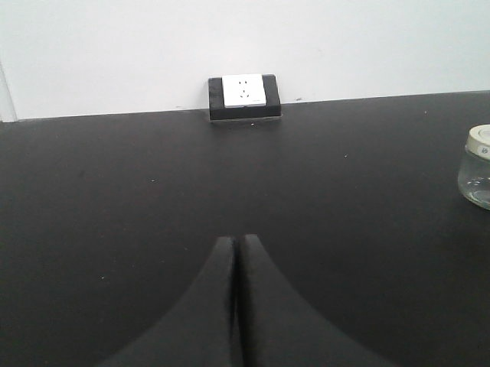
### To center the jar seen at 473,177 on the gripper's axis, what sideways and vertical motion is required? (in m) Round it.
To line the gripper up with the jar seen at 473,177 in its own frame, it should move 0.27 metres right and 0.10 metres down.

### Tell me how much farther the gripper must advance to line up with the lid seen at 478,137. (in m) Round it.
Looks like 0.29 metres.

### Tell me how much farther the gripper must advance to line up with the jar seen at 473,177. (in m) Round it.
Looks like 0.29 metres.

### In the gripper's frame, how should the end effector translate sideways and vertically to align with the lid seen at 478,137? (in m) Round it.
Move the gripper 0.27 metres right and 0.05 metres down.

